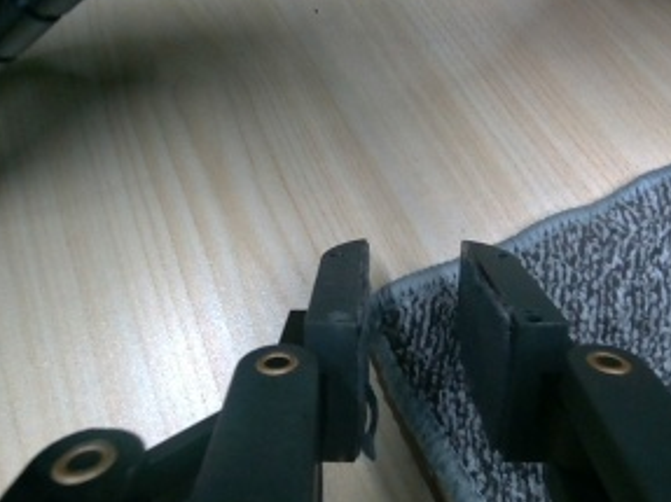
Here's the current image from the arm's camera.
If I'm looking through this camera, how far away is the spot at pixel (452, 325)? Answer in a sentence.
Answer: The spot at pixel (452, 325) appears at a camera distance of 10.1 centimetres.
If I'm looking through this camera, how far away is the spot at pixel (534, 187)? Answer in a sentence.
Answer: The spot at pixel (534, 187) appears at a camera distance of 12.3 centimetres.
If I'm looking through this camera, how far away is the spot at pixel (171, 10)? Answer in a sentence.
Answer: The spot at pixel (171, 10) appears at a camera distance of 15.2 centimetres.
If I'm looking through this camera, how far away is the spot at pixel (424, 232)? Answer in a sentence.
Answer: The spot at pixel (424, 232) appears at a camera distance of 12.1 centimetres.
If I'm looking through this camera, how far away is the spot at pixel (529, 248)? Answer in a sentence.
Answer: The spot at pixel (529, 248) appears at a camera distance of 11.7 centimetres.
